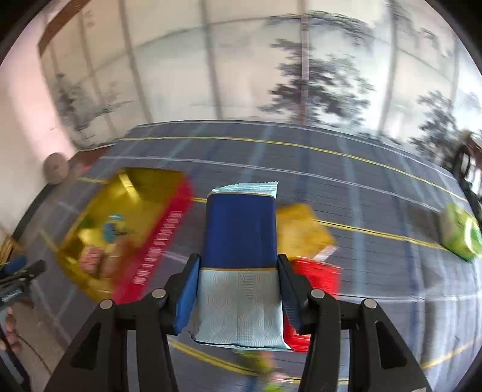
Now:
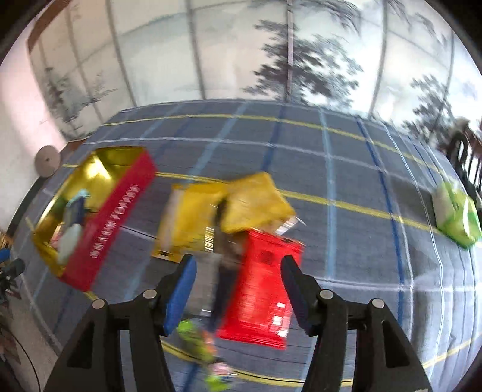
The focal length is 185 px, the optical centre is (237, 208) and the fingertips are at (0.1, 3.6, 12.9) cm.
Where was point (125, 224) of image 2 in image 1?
[168, 250]
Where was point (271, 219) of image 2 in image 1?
[315, 248]
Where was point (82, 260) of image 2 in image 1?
[128, 287]
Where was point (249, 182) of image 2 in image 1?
[291, 213]
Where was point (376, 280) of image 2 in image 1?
[394, 294]
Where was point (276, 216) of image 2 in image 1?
[318, 245]
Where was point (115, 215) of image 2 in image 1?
[160, 242]
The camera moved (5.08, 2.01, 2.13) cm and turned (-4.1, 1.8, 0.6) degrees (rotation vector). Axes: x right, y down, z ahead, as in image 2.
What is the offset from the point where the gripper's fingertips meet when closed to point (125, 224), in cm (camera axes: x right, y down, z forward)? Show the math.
Match in image 1: (168, 250)
Lens distortion: too large to triangulate
Estimated depth: about 23.0 cm
Right of the camera: about -16.1 cm
Down from the camera: about 2.3 cm
Offset = (right, down, depth) - fingertips = (-16.1, 2.3, 23.0) - (0.1, 3.6, 12.9) = (-16.2, -1.3, 10.1) cm
If I closed now, would that point be between the fingertips? no
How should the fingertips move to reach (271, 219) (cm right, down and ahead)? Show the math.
Match in image 1: (315, 248)
Lens distortion: too large to triangulate
Estimated depth: about 18.6 cm
Right of the camera = (x - centre x) * depth / focal length = (271 - 237) * 18.6 / 185 = 3.4 cm
Down from the camera = (y - centre y) * depth / focal length = (219 - 208) * 18.6 / 185 = 1.1 cm
Offset = (right, down, depth) - fingertips = (3.4, 1.1, 18.6) - (0.1, 3.6, 12.9) = (3.3, -2.5, 5.7) cm
If I closed now, would that point be between the fingertips? no
